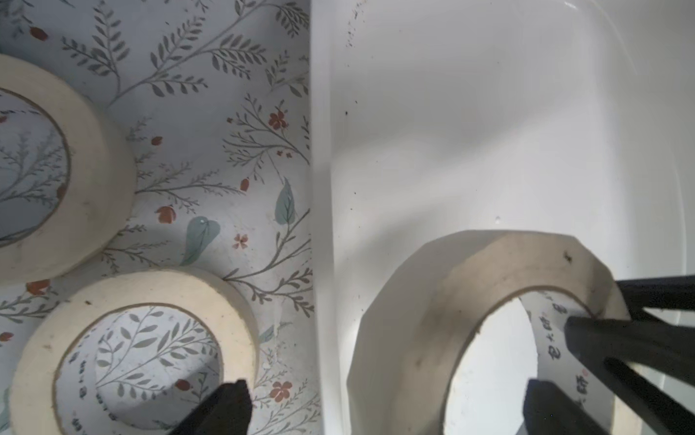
When pixel (609, 11) and pixel (351, 234) are compared by camera distance, the farther is pixel (609, 11).
Of pixel (25, 382) and pixel (541, 44), the one sitting further away is pixel (541, 44).
From the lens, pixel (526, 181) is about 28 centimetres away.
Pixel (583, 367) lies at roughly 13 centimetres from the camera.
Pixel (164, 218) is at a depth of 23 centimetres.
